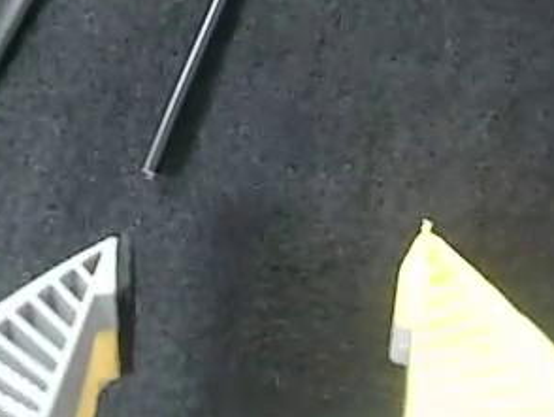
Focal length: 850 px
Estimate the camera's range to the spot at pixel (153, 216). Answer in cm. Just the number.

14.2

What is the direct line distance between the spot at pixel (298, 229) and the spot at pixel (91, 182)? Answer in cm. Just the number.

3.5

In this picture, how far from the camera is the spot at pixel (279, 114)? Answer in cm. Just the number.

14.1

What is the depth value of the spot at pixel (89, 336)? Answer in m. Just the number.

0.103

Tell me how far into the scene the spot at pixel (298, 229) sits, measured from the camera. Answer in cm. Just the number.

14.3

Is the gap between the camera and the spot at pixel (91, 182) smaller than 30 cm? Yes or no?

yes

